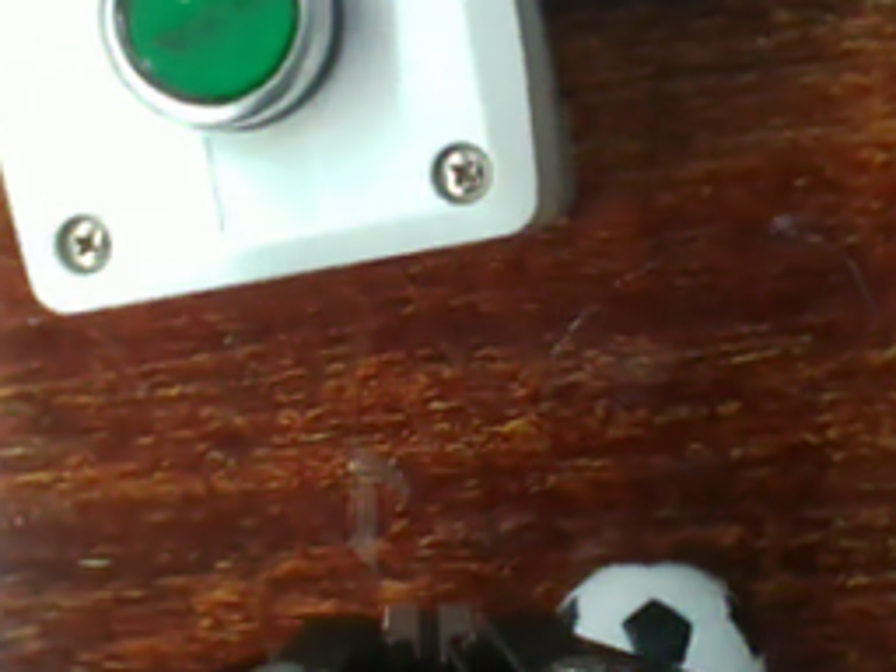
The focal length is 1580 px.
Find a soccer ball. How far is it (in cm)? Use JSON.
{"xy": [645, 610], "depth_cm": 24.8}
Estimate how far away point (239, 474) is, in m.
0.287
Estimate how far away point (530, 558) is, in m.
0.280
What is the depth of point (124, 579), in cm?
29.1
